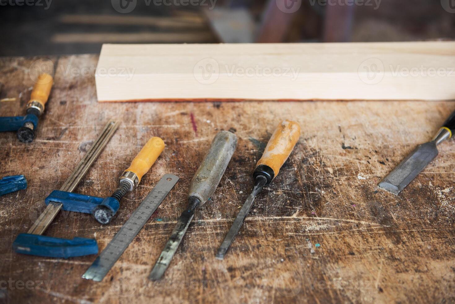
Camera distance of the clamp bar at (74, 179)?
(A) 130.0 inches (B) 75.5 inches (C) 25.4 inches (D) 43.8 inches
(C) 25.4 inches
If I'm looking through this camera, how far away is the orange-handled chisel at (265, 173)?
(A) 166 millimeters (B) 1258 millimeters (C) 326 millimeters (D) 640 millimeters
(D) 640 millimeters
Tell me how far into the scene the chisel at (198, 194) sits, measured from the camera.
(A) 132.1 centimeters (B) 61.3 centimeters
(B) 61.3 centimeters
